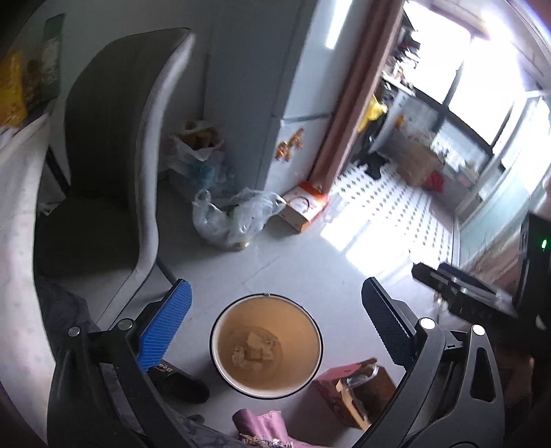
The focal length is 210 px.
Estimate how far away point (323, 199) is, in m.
1.248
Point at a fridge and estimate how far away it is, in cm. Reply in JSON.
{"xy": [282, 58], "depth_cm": 58.2}
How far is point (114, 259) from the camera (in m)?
0.381
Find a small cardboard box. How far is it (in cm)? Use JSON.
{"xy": [305, 201], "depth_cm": 118.3}
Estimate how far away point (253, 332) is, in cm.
59.0
